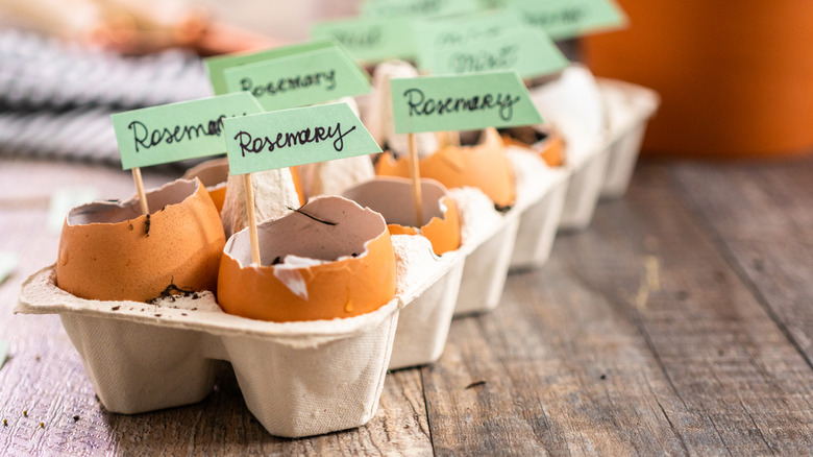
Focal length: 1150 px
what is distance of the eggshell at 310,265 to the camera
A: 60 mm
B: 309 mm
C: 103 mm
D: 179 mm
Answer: B: 309 mm
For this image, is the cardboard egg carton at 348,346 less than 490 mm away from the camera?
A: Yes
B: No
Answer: A: Yes
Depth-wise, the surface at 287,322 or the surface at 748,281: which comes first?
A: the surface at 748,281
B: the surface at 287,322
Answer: B: the surface at 287,322
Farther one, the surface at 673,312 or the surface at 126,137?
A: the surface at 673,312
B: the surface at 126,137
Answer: A: the surface at 673,312
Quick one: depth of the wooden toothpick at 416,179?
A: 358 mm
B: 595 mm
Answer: A: 358 mm
